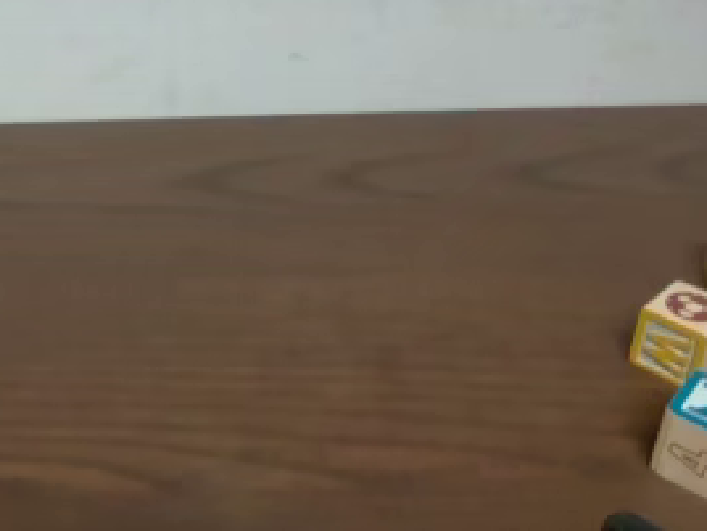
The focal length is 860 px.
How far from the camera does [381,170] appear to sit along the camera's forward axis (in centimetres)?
53.5

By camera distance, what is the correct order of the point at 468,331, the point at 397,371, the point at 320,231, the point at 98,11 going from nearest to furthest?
the point at 397,371 < the point at 468,331 < the point at 320,231 < the point at 98,11

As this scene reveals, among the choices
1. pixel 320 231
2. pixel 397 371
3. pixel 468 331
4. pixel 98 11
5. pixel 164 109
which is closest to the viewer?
pixel 397 371

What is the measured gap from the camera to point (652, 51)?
0.605 meters

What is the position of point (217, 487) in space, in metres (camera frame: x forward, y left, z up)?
(0.317, 0.051, -0.082)

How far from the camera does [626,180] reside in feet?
1.739

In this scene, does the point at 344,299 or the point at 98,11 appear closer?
the point at 344,299

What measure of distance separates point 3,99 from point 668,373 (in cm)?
45.9

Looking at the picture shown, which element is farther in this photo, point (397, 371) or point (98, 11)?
point (98, 11)

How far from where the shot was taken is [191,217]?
484 millimetres

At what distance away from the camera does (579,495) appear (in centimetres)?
32.1

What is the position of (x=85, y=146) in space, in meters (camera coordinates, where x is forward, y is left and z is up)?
(0.559, 0.180, 0.080)

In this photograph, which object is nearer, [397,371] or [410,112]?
[397,371]

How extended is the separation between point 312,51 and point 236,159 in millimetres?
98

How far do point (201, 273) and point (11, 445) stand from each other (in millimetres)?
138

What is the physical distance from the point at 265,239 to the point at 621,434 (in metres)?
0.209

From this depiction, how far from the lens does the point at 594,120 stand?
23.83 inches

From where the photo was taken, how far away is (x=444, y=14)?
0.578 meters

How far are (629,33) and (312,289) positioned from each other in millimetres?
315

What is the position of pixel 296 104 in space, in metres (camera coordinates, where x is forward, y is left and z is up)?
(0.602, 0.041, 0.113)

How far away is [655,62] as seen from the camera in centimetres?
61.0

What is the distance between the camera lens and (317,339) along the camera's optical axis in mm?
393

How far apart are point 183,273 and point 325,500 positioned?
0.545ft
